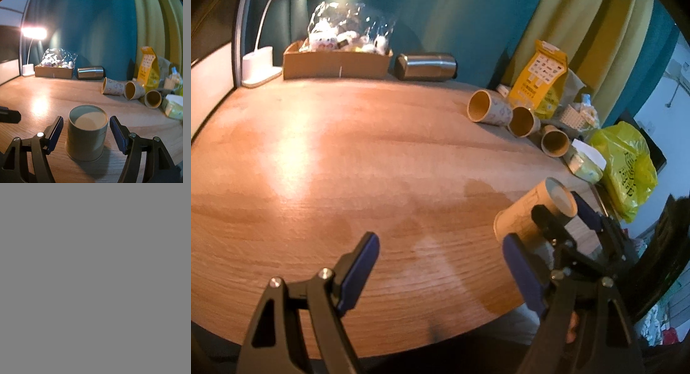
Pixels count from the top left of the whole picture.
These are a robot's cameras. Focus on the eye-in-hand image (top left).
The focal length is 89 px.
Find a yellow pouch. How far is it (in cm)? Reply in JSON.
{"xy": [147, 67], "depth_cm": 39.2}
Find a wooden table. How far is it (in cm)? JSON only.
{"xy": [37, 100], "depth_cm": 27.7}
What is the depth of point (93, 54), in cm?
56.7
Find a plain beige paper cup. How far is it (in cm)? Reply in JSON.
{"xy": [87, 133], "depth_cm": 9.5}
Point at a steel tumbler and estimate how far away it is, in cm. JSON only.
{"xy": [90, 72], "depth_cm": 51.2}
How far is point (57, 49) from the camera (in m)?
0.529
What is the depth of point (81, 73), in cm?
50.4
